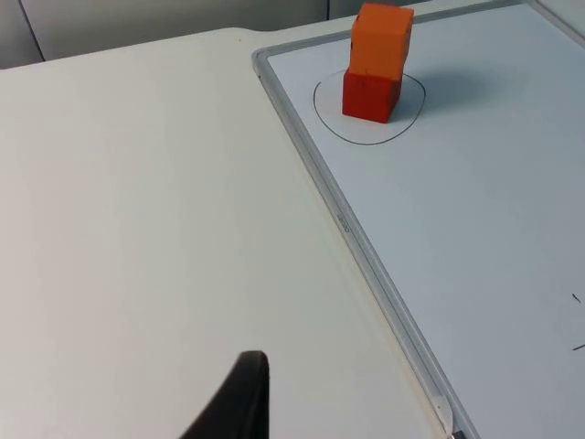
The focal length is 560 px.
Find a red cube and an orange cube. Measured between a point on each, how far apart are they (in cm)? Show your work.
Red cube: pixel (370, 96), depth ≈ 57.4 cm
Orange cube: pixel (382, 26), depth ≈ 52.8 cm
Offset across the image ≈ 5.4 cm
Depth offset = 57.4 - 52.8 = 4.6 cm
Distance = √(offset across the image² + depth offset²) = √(5.4² + 4.6²) = 7.1 cm
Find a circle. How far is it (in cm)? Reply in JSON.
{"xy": [354, 130], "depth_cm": 59.1}
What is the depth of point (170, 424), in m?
0.40
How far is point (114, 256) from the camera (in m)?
0.50
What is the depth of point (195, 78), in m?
0.67
